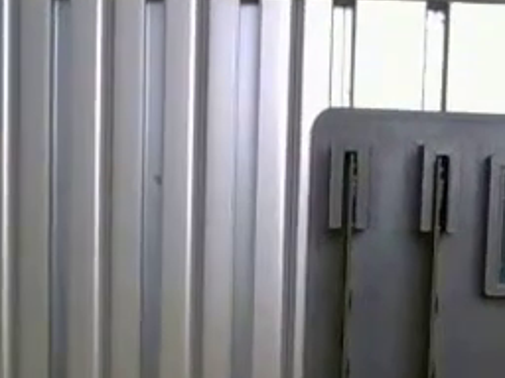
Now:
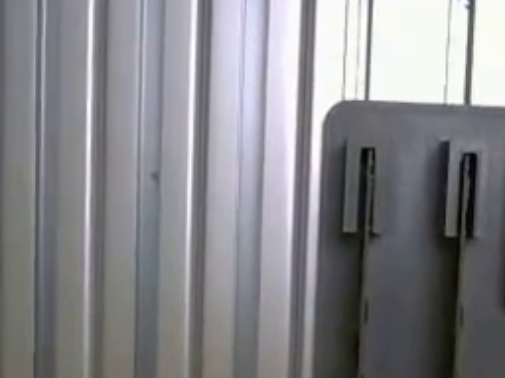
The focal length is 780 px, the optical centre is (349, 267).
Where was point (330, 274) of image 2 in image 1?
[318, 267]
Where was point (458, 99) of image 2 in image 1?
[435, 106]
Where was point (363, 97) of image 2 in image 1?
[348, 105]
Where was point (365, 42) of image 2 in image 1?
[349, 55]
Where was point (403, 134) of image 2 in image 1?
[383, 139]
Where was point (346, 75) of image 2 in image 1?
[332, 85]
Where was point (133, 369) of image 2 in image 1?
[138, 355]
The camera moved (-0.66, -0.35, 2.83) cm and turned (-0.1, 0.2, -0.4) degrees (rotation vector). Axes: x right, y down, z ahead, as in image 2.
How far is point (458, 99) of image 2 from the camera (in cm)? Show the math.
In image 1: (435, 106)
Lens distortion: small
Without the rotation = (435, 106) rotated by (0.1, -0.2, 0.4) degrees = (433, 105)
Disparity in x = 433 − 458 = -25 px
Pixels from centre = 433 − 349 = 84 px
Depth = (focal length × move right − pixels from centre × move ahead) ÷ disparity = (780 × (-0.66) − 84 × 2.83) ÷ (-25) = (-514.8 − 237.72) ÷ (-25) = -752.52 ÷ (-25) = 30.1 cm
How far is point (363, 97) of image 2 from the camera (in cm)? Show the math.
In image 1: (348, 105)
Lens distortion: small
Without the rotation = (348, 105) rotated by (0.1, -0.2, 0.4) degrees = (346, 104)
Disparity in x = 346 − 363 = -17 px
Pixels from centre = 346 − 349 = -3 px
Depth = (focal length × move right − pixels from centre × move ahead) ÷ disparity = (780 × (-0.66) − (-3) × 2.83) ÷ (-17) = (-514.8 − (-8.49)) ÷ (-17) = -506.31 ÷ (-17) = 29.8 cm
